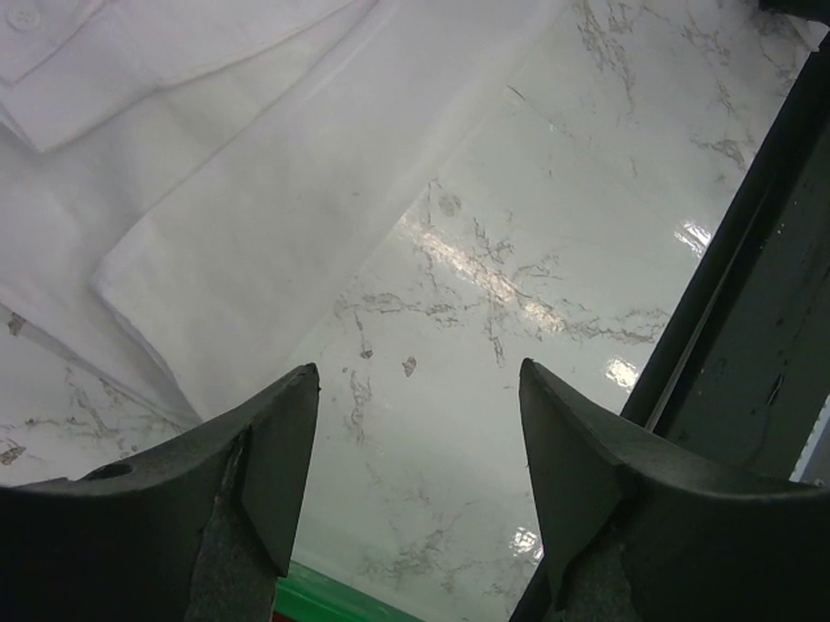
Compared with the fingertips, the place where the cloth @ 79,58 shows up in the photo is higher.
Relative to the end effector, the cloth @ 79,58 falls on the left.
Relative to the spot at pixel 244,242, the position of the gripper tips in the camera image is lower.
